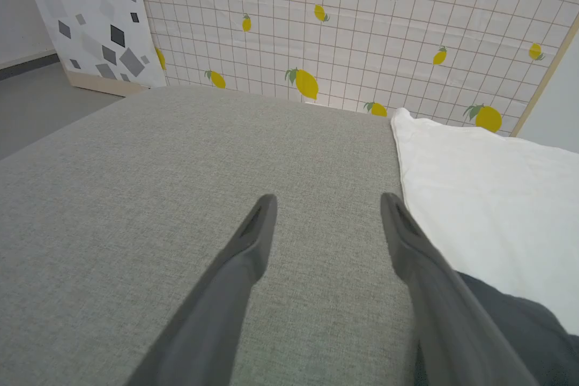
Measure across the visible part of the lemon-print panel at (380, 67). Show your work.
Real size ~ 114.6 cm
Opposite edges: (166, 67), (549, 67)
Size in the image = 549 - 166 = 383 px
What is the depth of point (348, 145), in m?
0.29
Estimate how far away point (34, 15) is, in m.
1.16
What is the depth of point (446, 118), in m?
0.78
